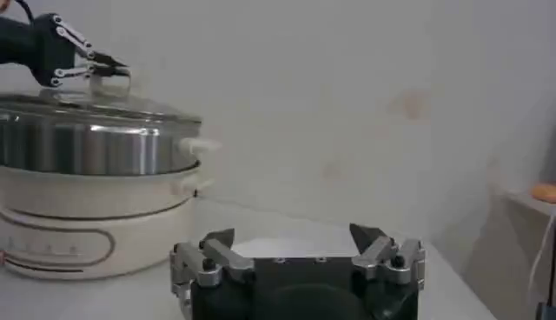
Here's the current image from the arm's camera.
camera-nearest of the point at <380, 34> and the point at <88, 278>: The point at <88, 278>
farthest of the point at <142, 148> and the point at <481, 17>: The point at <481, 17>
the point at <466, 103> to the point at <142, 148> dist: 66.9 centimetres
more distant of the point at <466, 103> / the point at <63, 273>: The point at <466, 103>
